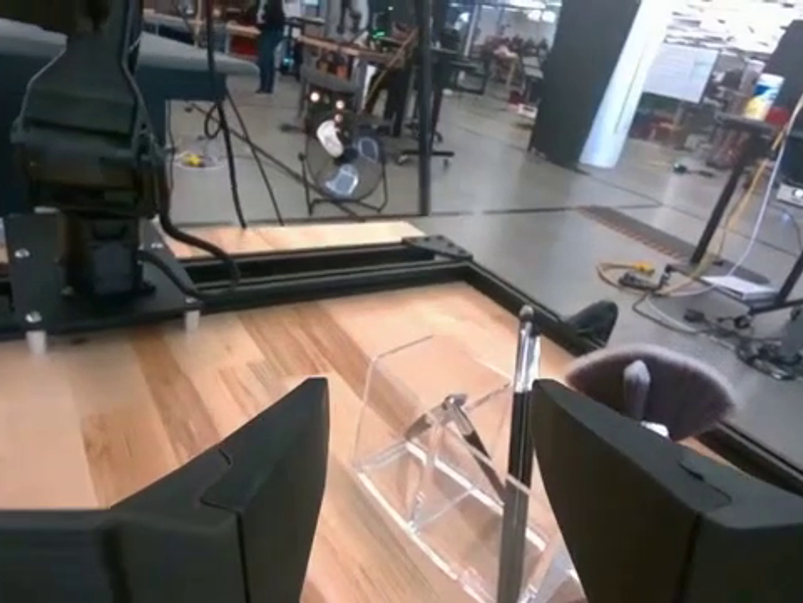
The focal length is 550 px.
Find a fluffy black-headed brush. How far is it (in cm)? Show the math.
Location: (663, 387)
Opposite edges: (593, 352), (721, 418)
Size in pixels = sqrt((721 - 593)^2 + (418 - 352)^2) = 144 px
Physical size ≈ 6.2 cm
Distance = focal length * physical size / size in pixels = 550 * 6.2 / 144 = 23.7 cm
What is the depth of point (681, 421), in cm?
24.5
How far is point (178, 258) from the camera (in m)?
0.483
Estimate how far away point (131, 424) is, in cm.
32.5
